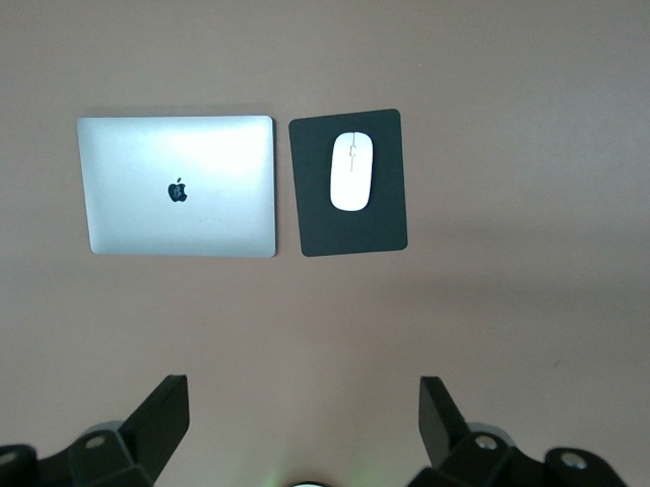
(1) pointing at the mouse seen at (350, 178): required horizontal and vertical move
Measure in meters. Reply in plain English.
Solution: Move 0.04m right and 0.13m up.
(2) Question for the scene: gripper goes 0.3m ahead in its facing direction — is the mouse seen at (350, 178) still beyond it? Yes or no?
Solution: Yes
